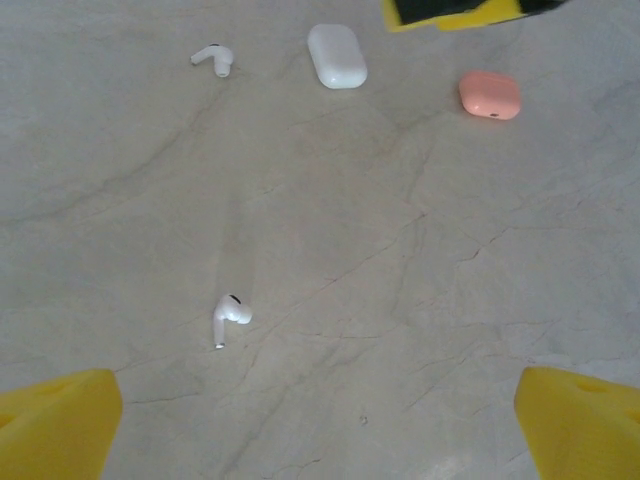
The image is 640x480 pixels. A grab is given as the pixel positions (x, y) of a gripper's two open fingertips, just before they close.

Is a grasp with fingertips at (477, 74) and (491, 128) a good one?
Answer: Yes

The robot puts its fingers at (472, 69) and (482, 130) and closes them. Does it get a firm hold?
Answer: Yes

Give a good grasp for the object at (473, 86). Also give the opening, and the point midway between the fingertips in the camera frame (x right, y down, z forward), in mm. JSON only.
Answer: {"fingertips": [[479, 66], [494, 139]], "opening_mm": 85, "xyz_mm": [166, -135, 376]}

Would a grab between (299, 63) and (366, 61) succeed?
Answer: Yes

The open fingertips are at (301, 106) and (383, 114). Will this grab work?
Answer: No

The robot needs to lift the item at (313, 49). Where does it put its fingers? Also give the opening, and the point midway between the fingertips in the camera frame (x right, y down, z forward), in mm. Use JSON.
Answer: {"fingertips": [[292, 64], [369, 55]], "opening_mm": 76, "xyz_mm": [16, -158, 340]}

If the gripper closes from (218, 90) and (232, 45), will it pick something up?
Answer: Yes

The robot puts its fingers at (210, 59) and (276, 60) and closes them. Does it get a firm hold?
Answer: No

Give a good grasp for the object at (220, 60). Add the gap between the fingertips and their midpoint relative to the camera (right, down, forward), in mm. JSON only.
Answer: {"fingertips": [[177, 66], [247, 67]], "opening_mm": 54, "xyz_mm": [-79, -137, 306]}

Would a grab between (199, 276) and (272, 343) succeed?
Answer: Yes

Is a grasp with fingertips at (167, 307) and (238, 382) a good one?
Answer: No

